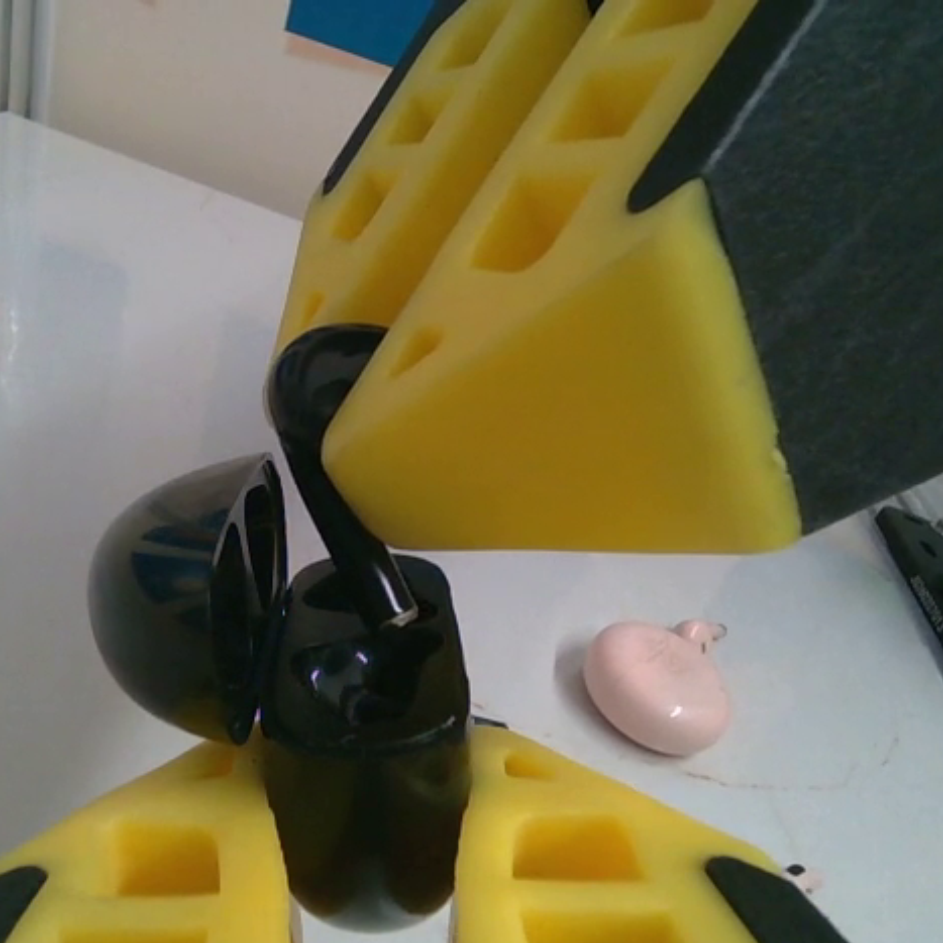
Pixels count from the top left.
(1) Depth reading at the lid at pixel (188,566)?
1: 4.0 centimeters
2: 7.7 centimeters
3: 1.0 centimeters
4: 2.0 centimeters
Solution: 2
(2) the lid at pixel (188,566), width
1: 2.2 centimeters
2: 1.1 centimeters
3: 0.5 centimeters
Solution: 1
